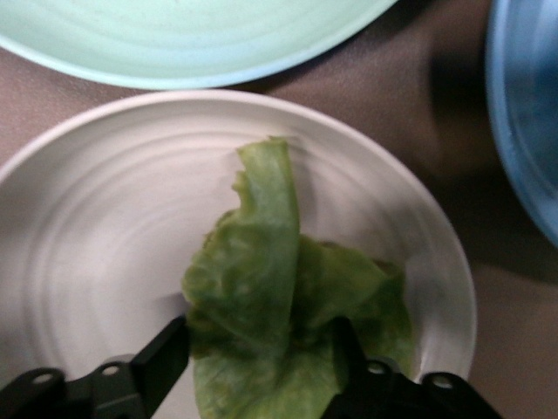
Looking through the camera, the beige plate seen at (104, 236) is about 13 cm away.
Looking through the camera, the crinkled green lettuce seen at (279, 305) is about 13 cm away.
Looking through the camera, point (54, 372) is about 11 cm away.
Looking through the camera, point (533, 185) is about 12 cm away.
